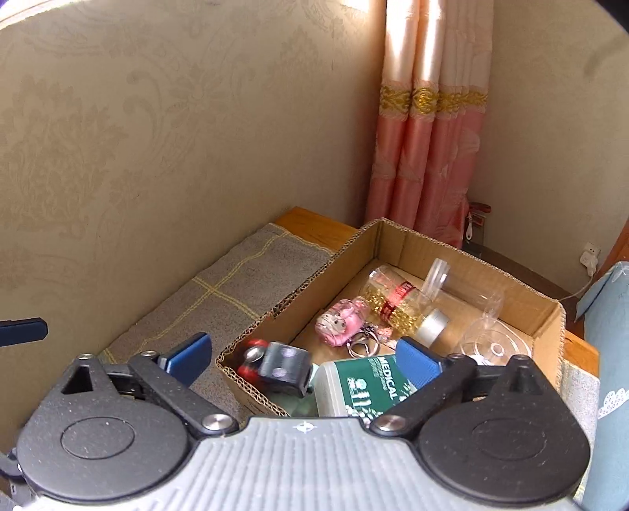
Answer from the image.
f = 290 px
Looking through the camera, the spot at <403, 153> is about 54 cm away.
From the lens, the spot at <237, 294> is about 35 cm away.
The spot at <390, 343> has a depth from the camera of 28 cm.
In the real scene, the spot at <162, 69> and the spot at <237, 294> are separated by 27 cm, point to point.
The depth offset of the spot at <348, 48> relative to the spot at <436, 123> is -11 cm.
